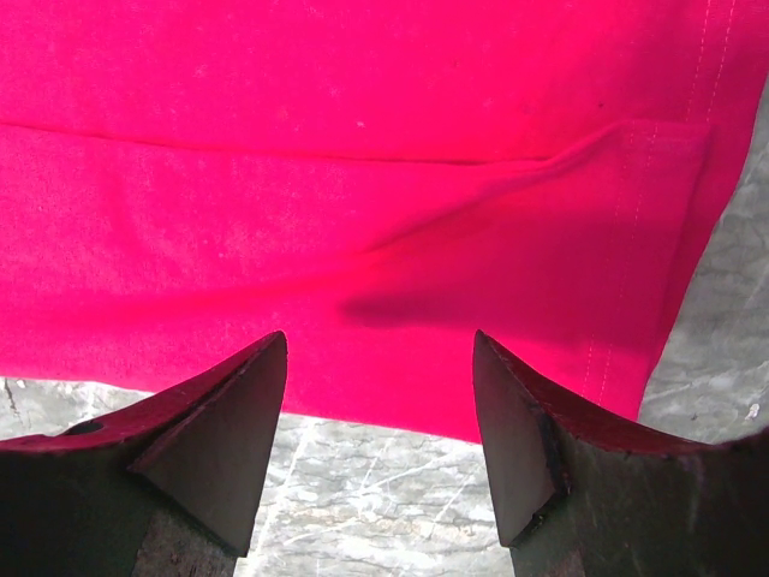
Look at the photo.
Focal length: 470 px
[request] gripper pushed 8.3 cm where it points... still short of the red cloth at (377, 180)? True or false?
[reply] false
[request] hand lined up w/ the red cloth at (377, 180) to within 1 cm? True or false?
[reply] false
